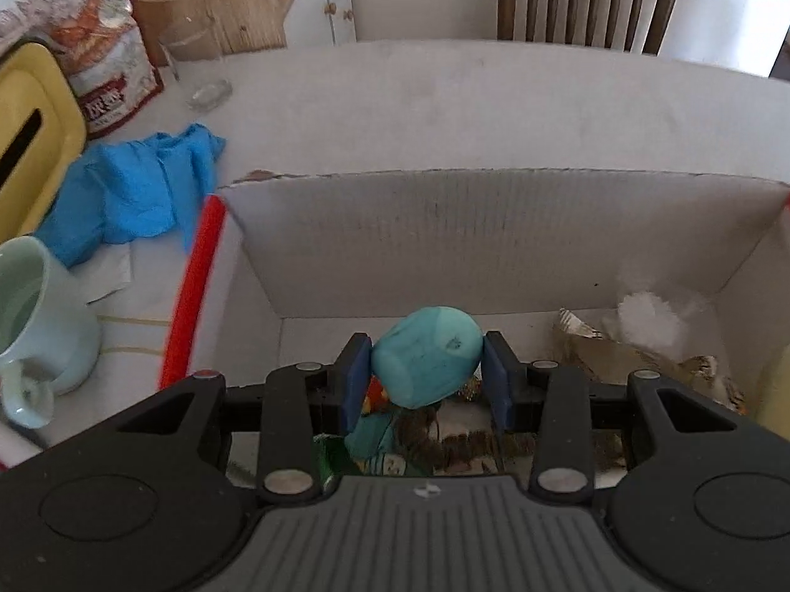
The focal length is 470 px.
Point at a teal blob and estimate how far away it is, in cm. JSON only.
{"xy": [422, 361], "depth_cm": 14.1}
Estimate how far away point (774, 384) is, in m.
0.119
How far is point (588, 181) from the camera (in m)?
0.186
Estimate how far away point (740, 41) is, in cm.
108.1
